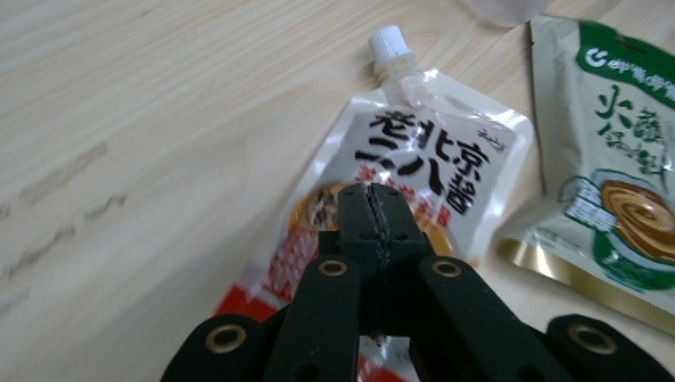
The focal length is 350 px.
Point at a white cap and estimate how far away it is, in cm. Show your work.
Location: (390, 48)
Endpoints: (373, 54), (402, 38)
Span in the image = √((402 - 373)² + (54 - 38)²) = 33 px
Actual span ≈ 1.7 cm
Distance = focal length · actual span / span in the image = 350 · 1.7 / 33 = 18.0 cm
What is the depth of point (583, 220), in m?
0.152
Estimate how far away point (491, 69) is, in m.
0.203
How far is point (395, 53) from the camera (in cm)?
17.8
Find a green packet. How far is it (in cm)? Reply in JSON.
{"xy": [594, 234], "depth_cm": 15.4}
